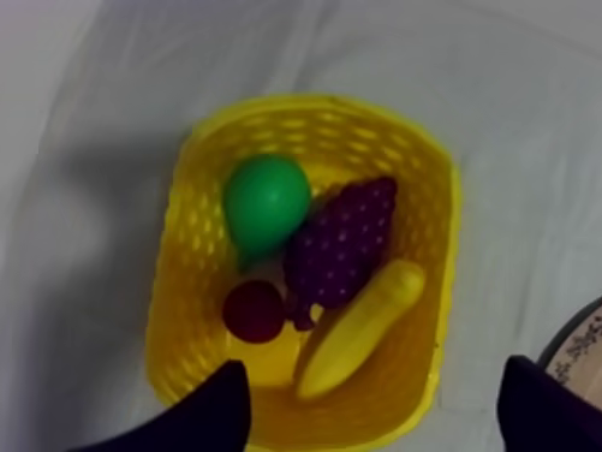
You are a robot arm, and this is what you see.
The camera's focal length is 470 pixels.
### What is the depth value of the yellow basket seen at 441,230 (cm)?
30.7 cm

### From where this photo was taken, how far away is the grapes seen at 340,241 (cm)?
33.9 cm

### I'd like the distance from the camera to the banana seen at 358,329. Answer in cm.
32.9 cm

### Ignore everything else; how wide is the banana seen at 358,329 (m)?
0.034 m

